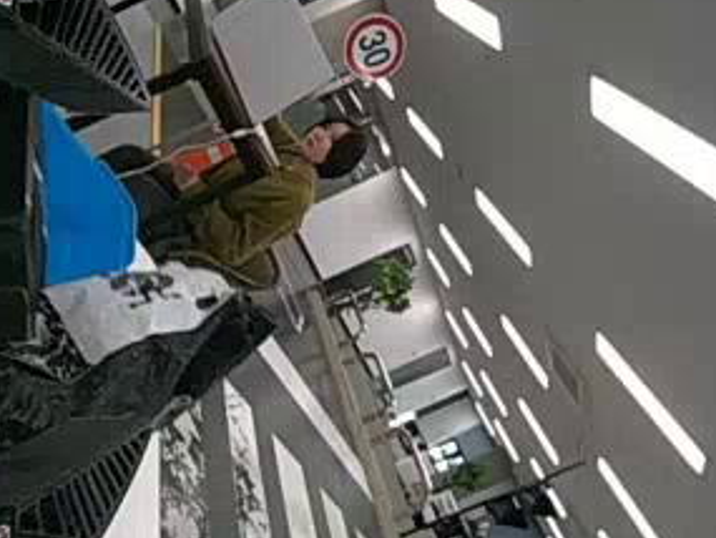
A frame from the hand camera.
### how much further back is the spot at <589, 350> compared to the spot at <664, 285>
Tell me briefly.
Roughly 181 cm.

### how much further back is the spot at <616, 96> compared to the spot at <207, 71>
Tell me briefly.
Roughly 165 cm.

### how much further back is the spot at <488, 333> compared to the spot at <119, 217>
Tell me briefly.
Roughly 748 cm.

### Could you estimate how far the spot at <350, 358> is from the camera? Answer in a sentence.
Its depth is about 822 cm.

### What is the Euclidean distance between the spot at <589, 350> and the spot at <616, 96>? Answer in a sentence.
That's roughly 294 cm.

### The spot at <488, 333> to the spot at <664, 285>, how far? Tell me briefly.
About 468 cm.

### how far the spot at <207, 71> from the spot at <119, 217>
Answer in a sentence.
That's roughly 96 cm.

